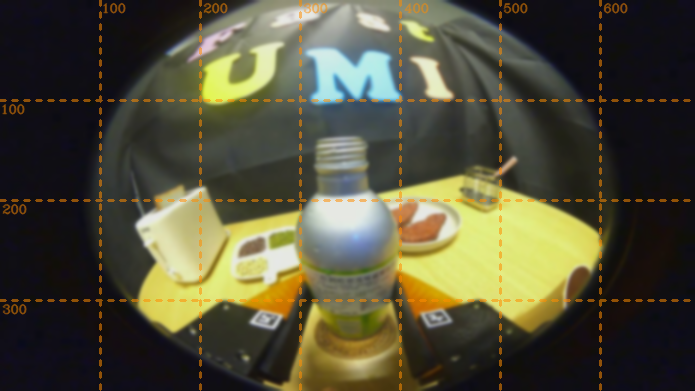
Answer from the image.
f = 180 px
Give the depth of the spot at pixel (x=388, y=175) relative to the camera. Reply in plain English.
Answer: Somewhere near 23.9 in.
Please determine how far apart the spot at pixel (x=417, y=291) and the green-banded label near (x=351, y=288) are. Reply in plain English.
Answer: Approximately 1.9 in.
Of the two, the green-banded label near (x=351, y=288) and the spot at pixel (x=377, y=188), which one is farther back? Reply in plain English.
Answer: The spot at pixel (x=377, y=188) is the more distant one.
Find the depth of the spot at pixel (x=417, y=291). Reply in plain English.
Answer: 3.9 in or so.
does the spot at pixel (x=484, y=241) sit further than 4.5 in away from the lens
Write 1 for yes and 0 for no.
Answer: 1
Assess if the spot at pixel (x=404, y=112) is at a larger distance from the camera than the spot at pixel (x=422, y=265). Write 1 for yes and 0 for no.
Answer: 1
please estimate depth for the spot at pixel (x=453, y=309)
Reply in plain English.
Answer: 2.6 in.
